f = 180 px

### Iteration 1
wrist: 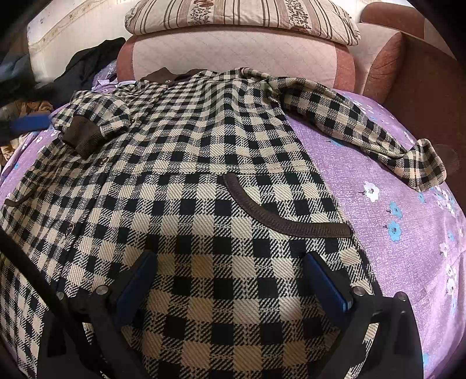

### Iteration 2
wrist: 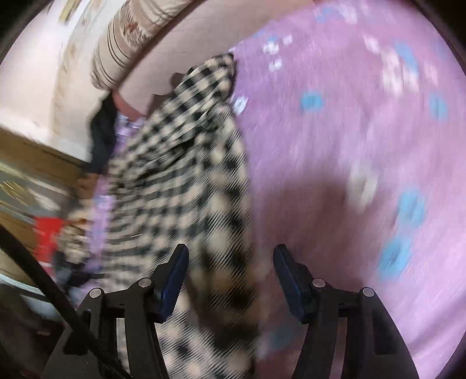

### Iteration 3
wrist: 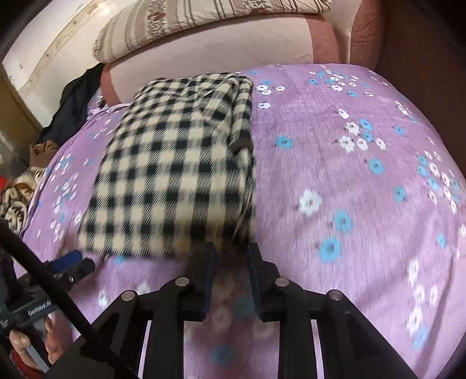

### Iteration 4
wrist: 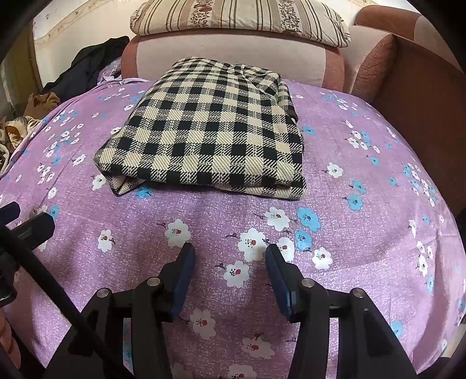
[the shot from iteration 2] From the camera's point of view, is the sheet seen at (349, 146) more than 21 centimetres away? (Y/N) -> N
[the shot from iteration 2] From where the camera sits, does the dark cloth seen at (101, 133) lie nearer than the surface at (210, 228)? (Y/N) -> N
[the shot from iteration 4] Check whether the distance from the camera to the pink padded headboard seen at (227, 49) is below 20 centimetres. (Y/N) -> N
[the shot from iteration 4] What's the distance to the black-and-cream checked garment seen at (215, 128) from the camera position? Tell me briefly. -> Roughly 16.0 centimetres from the viewpoint.
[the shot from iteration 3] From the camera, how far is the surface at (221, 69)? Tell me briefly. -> Looks like 42.0 centimetres.
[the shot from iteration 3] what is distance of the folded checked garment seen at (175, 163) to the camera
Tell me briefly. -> That's 16.0 centimetres.
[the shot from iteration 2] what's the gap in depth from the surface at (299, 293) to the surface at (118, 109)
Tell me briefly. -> Looks like 46.4 centimetres.
